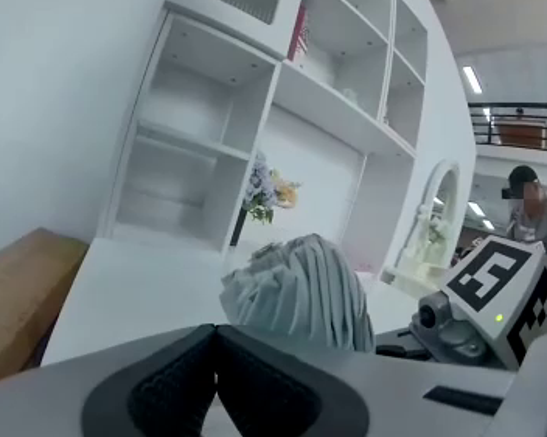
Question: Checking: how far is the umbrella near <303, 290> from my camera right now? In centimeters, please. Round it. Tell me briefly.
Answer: About 11 centimetres.

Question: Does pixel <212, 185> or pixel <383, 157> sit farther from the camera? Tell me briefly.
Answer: The more distant is pixel <383, 157>.

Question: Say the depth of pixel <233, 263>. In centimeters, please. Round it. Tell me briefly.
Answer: It's roughly 54 centimetres from the lens.

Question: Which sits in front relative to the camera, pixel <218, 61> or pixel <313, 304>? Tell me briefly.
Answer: The nearer one is pixel <313, 304>.

